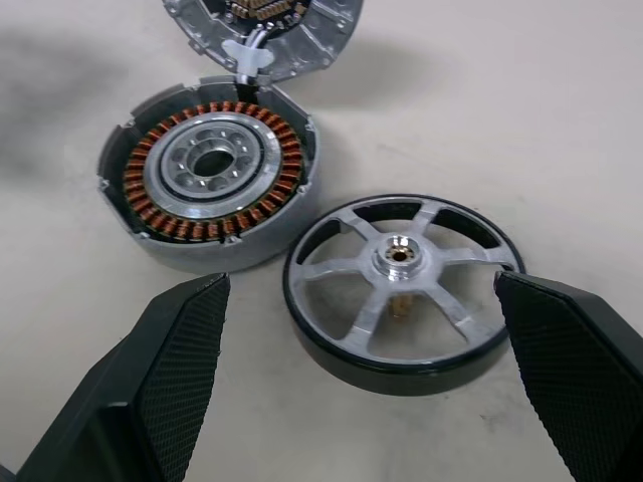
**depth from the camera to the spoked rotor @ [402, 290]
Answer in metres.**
Approximately 0.133 m.

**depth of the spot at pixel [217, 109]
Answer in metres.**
Approximately 0.189 m.

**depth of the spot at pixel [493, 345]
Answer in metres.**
Approximately 0.118 m.

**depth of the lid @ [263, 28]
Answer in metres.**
Approximately 0.172 m.

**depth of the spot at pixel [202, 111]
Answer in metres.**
Approximately 0.189 m.

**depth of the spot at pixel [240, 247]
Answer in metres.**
Approximately 0.151 m.

